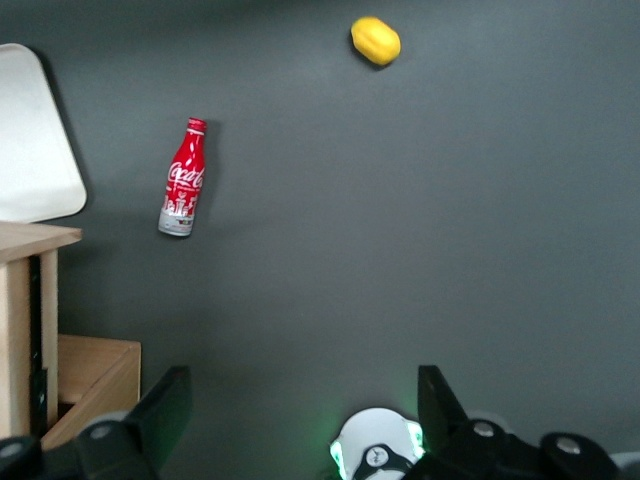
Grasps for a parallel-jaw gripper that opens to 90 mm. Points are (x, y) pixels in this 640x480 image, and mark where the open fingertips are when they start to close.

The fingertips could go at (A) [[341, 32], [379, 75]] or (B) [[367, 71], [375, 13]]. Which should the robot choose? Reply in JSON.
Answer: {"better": "B", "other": "slips"}

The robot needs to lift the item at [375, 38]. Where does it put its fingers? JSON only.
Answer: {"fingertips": [[360, 62], [386, 21]]}

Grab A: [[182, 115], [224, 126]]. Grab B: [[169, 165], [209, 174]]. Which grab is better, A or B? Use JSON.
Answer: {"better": "B", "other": "off_balance"}

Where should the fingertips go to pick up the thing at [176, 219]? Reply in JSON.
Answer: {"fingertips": [[166, 171], [208, 184]]}

